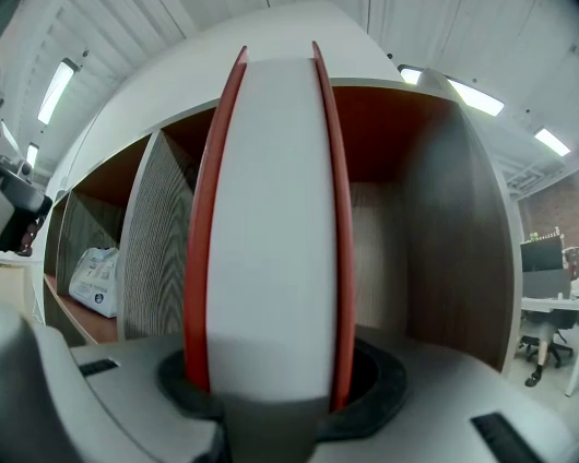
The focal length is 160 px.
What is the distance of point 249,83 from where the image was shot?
0.272ft

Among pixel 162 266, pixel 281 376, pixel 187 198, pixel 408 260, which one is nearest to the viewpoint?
pixel 281 376

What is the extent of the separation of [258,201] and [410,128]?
141 mm

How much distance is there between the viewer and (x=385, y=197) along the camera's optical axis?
7.72 inches

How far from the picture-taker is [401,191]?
0.19 meters

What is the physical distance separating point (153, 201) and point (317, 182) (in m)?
0.13

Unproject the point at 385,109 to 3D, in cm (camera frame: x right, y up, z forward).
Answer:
(7.1, 9.0, 9.7)

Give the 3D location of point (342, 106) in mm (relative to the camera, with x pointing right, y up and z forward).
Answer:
(39, 90, 100)

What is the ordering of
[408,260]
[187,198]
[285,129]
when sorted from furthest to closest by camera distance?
[408,260] → [187,198] → [285,129]

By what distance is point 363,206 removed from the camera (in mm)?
199

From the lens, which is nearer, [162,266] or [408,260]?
[162,266]

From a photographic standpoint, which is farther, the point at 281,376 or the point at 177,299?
the point at 177,299

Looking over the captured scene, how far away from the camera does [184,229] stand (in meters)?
0.14

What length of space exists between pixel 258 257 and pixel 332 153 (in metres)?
0.06

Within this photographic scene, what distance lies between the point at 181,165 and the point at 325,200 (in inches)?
5.93

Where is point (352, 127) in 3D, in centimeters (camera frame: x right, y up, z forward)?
(5.2, 8.6, 11.9)

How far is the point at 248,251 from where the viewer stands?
0.202 feet

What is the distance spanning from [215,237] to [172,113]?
510 mm

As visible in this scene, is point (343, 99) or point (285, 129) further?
point (343, 99)

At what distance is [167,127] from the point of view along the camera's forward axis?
0.11 m

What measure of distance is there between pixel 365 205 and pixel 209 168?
0.610ft

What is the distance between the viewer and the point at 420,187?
5.68 inches

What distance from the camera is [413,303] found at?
0.514 ft
